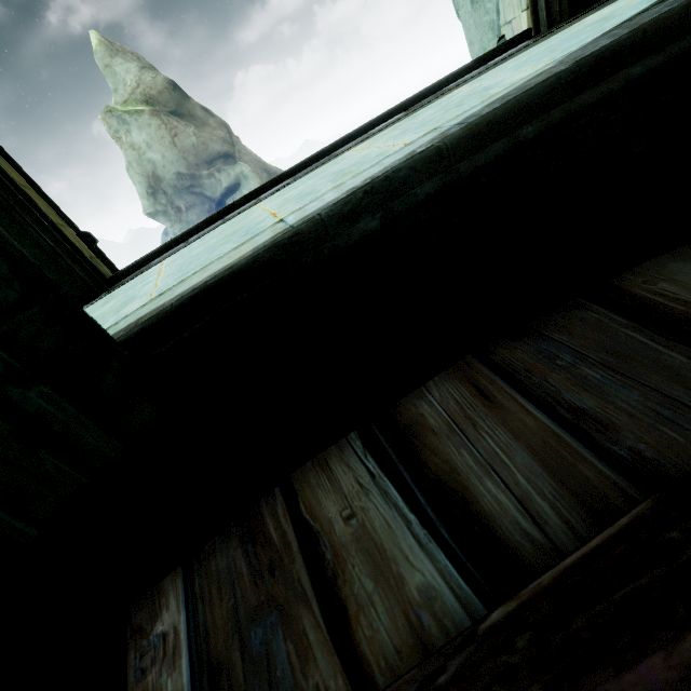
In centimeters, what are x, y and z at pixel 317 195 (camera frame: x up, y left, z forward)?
(75, 14, 172)

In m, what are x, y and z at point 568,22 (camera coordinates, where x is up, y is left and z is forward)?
(2.60, -1.79, 2.78)

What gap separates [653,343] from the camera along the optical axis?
2.84 ft

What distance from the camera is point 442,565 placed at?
0.70m

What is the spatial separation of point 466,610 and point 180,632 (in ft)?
2.31

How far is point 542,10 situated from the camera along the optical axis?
3230 mm

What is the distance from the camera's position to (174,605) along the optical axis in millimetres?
921

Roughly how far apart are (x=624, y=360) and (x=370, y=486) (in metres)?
0.72

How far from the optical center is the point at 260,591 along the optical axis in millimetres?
839

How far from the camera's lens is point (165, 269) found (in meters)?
2.43

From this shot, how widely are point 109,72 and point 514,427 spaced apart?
51.7 meters

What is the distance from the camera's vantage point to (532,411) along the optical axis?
2.87 feet

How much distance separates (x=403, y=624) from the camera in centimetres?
66

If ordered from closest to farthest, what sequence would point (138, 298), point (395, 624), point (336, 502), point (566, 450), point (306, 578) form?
point (395, 624) → point (566, 450) → point (306, 578) → point (336, 502) → point (138, 298)

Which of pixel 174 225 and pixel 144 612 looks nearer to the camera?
pixel 144 612

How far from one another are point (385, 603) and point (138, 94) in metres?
49.0

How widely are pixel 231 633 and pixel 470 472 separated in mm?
665

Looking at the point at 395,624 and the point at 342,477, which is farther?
the point at 342,477

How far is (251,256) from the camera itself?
0.89 metres

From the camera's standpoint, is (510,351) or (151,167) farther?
(151,167)

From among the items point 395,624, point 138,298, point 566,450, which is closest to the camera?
point 395,624

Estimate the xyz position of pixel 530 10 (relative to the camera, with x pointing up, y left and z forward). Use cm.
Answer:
(322, -178, 332)

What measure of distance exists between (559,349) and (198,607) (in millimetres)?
1193
